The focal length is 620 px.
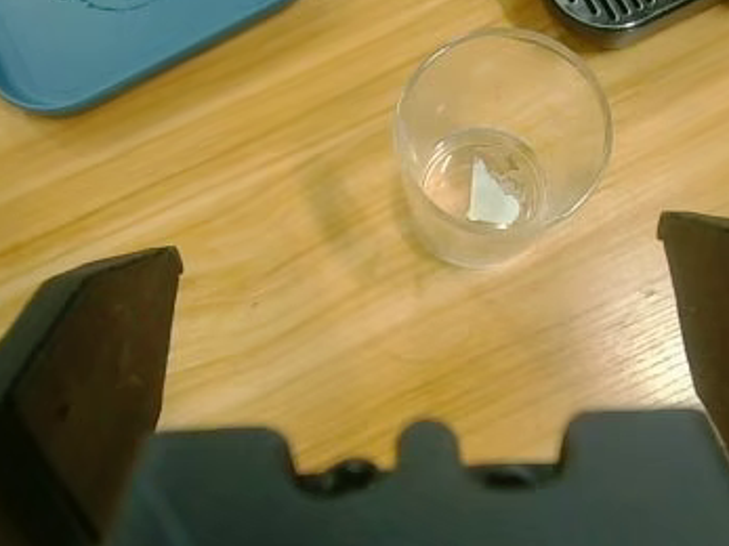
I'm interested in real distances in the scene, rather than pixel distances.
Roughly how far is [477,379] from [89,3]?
10.02 inches

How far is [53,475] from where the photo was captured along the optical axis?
8.3cm

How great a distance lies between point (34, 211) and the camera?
0.980 feet

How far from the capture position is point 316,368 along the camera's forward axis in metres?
0.278

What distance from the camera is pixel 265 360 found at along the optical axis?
0.281m

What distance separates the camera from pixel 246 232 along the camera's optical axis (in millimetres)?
290

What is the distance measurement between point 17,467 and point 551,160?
24.3 centimetres

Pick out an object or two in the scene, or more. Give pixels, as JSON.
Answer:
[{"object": "glass cup", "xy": [498, 143]}]

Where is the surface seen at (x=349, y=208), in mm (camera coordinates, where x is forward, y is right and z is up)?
(288, -6, 29)

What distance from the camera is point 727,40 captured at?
11.28 inches

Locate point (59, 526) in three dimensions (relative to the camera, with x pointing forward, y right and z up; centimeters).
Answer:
(8.6, -4.1, -3.4)

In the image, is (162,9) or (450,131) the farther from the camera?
(162,9)

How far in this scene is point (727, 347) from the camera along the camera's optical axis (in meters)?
0.092

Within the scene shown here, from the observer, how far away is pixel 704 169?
0.912 ft

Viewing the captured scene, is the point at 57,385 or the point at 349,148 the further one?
the point at 349,148

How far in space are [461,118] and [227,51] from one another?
116 millimetres

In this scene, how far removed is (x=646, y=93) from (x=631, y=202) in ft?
0.175

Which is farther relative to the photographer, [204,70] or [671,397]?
[204,70]
